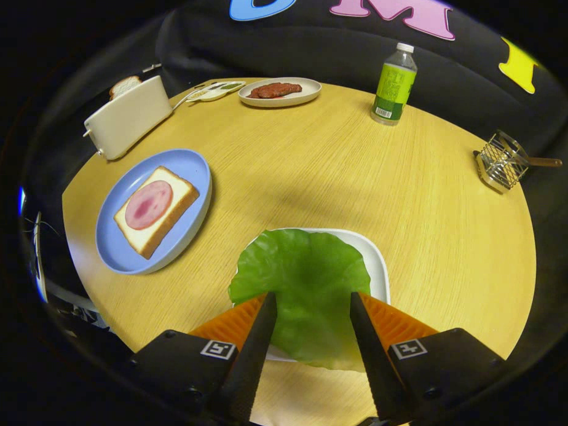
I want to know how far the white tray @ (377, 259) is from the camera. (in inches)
Depth: 6.9 in.

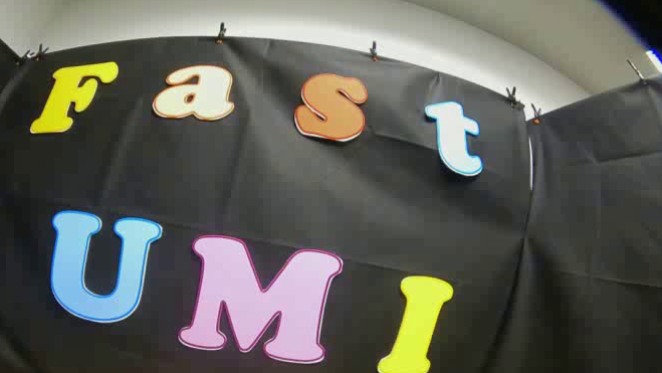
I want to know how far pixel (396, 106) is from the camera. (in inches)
Depth: 38.2 in.

